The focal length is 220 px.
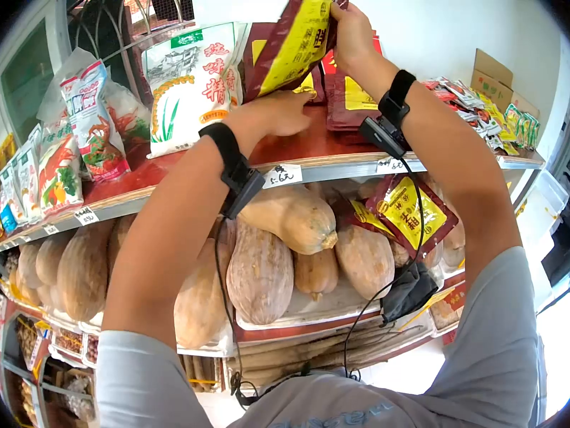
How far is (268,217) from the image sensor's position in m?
0.44

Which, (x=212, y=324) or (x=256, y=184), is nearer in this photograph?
(x=256, y=184)

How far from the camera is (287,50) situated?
18.7 centimetres

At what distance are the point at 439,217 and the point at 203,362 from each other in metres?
0.97

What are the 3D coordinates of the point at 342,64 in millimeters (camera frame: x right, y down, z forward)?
(74, -191, 226)

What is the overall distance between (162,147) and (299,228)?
28.3 cm

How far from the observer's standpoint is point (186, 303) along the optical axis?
405mm

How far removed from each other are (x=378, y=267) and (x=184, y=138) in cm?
45.1

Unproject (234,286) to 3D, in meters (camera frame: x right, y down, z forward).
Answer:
(-0.105, 0.151, 0.431)

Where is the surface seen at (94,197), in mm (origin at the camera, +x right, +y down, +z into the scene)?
(-345, -33, 283)

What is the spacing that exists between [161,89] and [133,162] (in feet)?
0.47

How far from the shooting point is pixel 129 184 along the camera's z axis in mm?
290

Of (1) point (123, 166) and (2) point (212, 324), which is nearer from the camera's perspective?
(1) point (123, 166)

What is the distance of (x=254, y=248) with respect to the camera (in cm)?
45.6

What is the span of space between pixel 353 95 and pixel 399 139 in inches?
6.24

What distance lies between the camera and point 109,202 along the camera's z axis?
28.0 centimetres

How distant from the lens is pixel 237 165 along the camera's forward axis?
215 millimetres

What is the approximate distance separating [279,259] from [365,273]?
19.0 cm

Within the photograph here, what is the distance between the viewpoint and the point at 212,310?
41.7 cm

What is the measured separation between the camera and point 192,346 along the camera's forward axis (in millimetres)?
384
